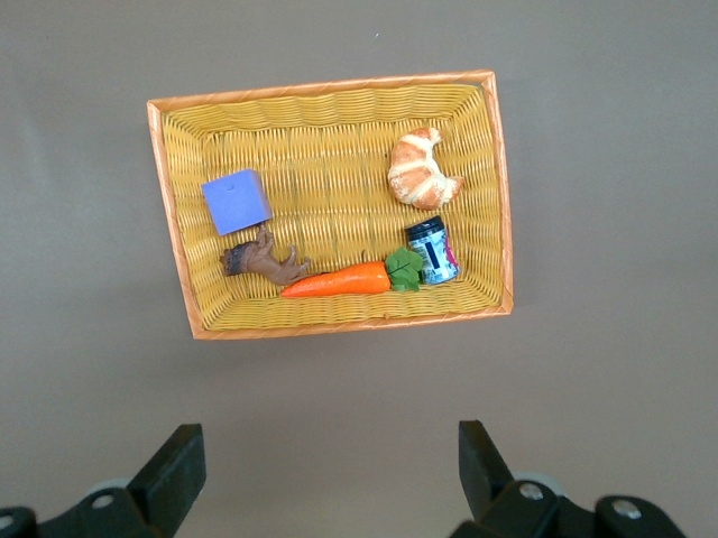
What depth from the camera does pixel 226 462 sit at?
61.1 centimetres

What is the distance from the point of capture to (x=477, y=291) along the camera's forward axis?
0.56 metres

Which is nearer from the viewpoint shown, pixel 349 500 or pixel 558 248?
pixel 558 248

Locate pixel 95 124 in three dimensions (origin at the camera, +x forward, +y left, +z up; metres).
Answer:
(0.550, 0.340, 0.187)

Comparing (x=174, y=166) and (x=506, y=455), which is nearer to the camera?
(x=174, y=166)

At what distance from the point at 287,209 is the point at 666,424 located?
23.79 inches

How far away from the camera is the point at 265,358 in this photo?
59.1cm

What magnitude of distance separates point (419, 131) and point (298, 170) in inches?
6.21

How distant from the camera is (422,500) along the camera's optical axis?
61.9cm

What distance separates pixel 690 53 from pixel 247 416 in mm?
742

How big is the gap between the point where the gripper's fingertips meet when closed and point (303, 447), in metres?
0.49

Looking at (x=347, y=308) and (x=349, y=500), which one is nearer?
(x=347, y=308)

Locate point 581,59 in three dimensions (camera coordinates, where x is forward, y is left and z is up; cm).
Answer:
(53.7, -27.5, 26.4)

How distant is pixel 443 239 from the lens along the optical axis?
531mm

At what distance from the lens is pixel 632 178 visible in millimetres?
557

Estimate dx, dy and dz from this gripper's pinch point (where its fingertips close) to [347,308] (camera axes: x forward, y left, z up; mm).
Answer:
(383, 7, 12)

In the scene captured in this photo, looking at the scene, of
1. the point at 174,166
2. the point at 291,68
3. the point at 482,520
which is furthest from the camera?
the point at 291,68

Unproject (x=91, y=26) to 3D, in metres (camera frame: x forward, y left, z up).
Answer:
(0.534, 0.335, 0.304)

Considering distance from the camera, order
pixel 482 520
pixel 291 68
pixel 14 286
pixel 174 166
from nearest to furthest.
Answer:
pixel 482 520 → pixel 174 166 → pixel 291 68 → pixel 14 286

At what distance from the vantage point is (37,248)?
1.872ft

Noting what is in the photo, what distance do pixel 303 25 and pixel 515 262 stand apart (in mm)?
404

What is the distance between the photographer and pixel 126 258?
0.57 meters

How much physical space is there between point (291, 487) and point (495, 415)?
306mm

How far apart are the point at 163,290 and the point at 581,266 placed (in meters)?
0.56

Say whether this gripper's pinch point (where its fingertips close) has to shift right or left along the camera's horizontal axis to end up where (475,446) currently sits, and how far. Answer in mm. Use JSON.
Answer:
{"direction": "right", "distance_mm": 45}

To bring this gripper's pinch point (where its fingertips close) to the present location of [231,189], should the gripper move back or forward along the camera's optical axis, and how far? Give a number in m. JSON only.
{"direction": "forward", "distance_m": 0.336}

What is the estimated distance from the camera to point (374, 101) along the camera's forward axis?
0.51 meters
